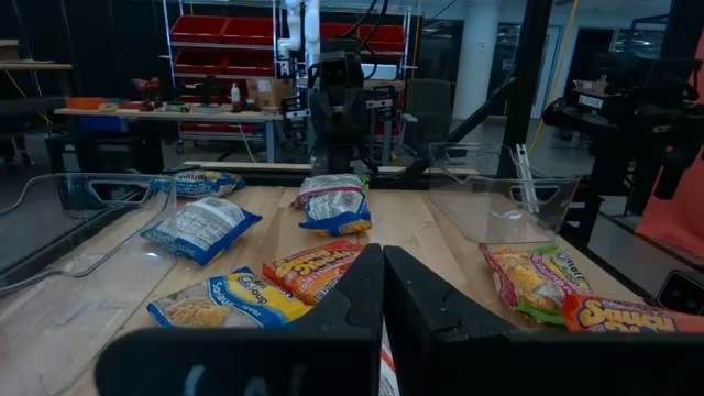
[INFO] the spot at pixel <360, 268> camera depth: 0.086 m
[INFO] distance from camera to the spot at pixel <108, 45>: 3.722 m
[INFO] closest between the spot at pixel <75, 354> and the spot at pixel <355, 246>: the spot at pixel <75, 354>
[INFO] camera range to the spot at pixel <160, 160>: 3.021 m
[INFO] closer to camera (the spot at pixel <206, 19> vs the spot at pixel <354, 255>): the spot at pixel <354, 255>
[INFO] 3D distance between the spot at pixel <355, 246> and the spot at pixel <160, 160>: 3.082 m
